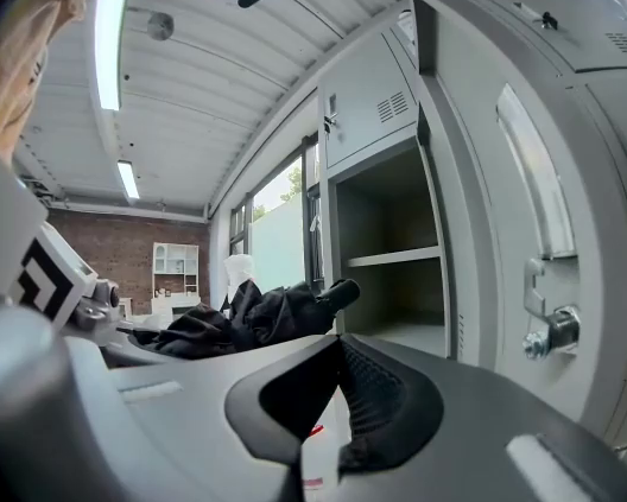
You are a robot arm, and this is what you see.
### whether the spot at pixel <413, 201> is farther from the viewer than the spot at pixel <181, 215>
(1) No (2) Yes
1

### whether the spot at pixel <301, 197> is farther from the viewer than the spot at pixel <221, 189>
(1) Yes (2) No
2

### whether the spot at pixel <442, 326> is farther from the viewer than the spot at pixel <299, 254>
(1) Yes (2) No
2

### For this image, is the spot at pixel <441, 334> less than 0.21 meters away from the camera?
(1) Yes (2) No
2

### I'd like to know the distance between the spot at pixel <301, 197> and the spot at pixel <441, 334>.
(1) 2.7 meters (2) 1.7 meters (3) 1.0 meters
2

